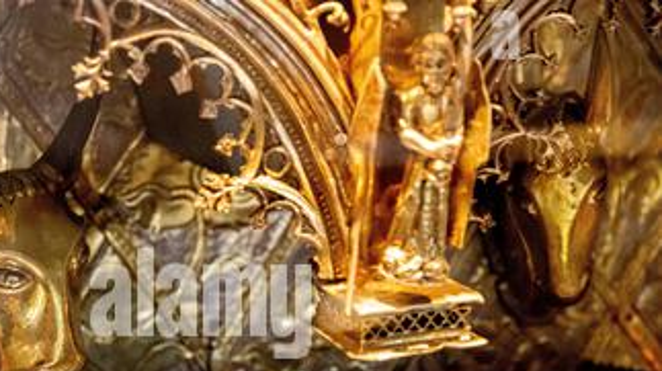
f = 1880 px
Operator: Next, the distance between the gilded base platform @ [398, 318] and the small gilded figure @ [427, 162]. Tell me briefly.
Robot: Just about 5.1 cm.
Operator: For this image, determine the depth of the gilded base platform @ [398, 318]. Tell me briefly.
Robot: It's 60.1 cm away.
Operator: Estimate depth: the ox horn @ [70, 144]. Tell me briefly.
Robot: That's 64.9 cm.
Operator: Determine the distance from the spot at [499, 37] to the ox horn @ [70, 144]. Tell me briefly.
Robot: It's about 15.1 cm.
